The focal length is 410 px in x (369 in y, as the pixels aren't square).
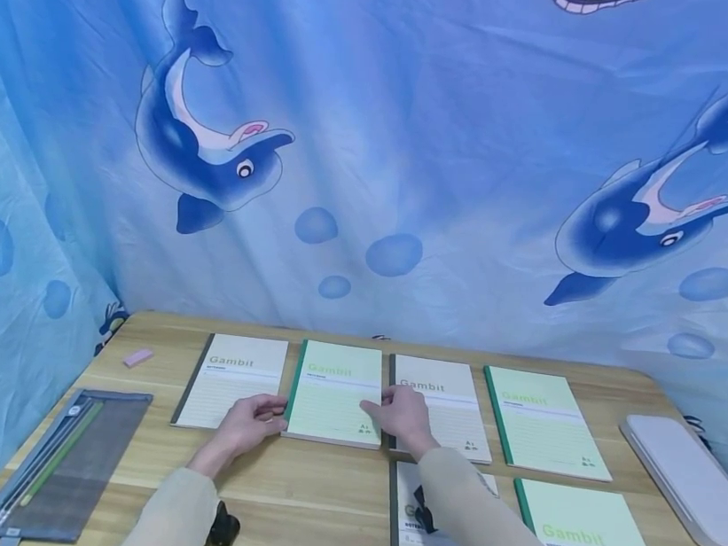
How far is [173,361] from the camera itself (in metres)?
0.667

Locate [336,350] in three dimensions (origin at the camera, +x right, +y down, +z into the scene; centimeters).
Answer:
(-5.2, 15.8, 74.8)

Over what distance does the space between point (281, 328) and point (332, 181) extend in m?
0.359

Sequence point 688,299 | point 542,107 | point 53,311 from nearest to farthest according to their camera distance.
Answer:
point 542,107 → point 53,311 → point 688,299

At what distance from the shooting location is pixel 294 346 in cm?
74.0

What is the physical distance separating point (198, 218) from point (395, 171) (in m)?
0.318

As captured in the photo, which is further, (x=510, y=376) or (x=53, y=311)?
(x=510, y=376)

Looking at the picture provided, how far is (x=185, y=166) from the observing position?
1.900ft

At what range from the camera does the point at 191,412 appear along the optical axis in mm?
582

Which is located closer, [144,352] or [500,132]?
[500,132]

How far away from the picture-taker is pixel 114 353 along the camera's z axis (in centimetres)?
66.8

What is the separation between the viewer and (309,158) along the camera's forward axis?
56.7 cm

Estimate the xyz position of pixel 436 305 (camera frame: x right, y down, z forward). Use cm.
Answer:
(12.4, 6.3, 73.1)

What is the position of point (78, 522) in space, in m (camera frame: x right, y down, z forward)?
(-0.333, 0.324, 0.440)

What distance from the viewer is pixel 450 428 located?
63.7 centimetres

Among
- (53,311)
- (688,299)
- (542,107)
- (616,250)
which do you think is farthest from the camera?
(688,299)

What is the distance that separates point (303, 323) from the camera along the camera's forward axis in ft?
2.605

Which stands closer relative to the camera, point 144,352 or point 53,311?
point 53,311

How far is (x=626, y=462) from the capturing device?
0.637 meters

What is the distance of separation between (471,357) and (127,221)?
661 millimetres

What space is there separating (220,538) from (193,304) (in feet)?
1.510

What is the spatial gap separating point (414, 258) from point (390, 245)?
47 millimetres

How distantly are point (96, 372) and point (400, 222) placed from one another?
55.1 centimetres
